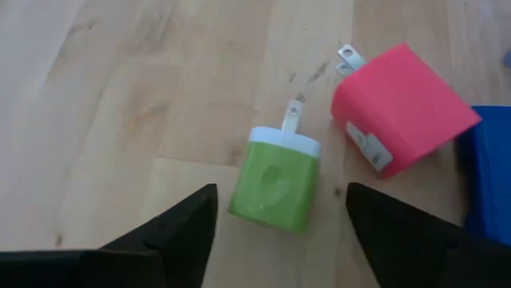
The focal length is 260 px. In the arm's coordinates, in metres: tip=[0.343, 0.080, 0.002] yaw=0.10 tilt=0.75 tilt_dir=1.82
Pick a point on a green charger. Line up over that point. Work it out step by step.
Green charger: at (274, 190)
Where the gripper would land: (281, 191)
Gap right in the picture ≈ -0.001 m
Gap up in the picture ≈ -0.004 m
Picture right, in the arm's axes = (cos(yaw), sin(yaw)) = (cos(0.10), sin(0.10)) = (0.995, 0.100)
Picture up, in the arm's axes = (-sin(yaw), cos(yaw)) = (-0.100, 0.995)
Move = gap right × picture right + gap up × picture up = -0.001 × (0.995, 0.100) + (-0.004) × (-0.100, 0.995) = (-0.001, -0.004) m
Target = tip + move = (0.343, 0.080) + (-0.001, -0.004) = (0.342, 0.076) m
Distance to move = √((-0.001)² + (-0.004)²) = 0.004 m
Lined up before the move (within 0.02 m)? 0.004 < 0.02, so yes
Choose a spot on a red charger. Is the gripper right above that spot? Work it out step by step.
Red charger: at (400, 112)
Where the gripper would land: (281, 191)
Gap right in the picture ≈ 0.042 m
Gap up in the picture ≈ 0.020 m
Picture right, in the arm's axes = (cos(yaw), sin(yaw)) = (cos(0.10), sin(0.10)) = (0.995, 0.100)
Picture up, in the arm's axes = (-sin(yaw), cos(yaw)) = (-0.100, 0.995)
Move = gap right × picture right + gap up × picture up = 0.042 × (0.995, 0.100) + 0.020 × (-0.100, 0.995) = (0.040, 0.024) m
Target = tip + move = (0.343, 0.080) + (0.040, 0.024) = (0.383, 0.104) m
Distance to move = √(0.040² + 0.024²) = 0.047 m
Lined up (within 0.02 m)? 0.047 ≥ 0.02, so no
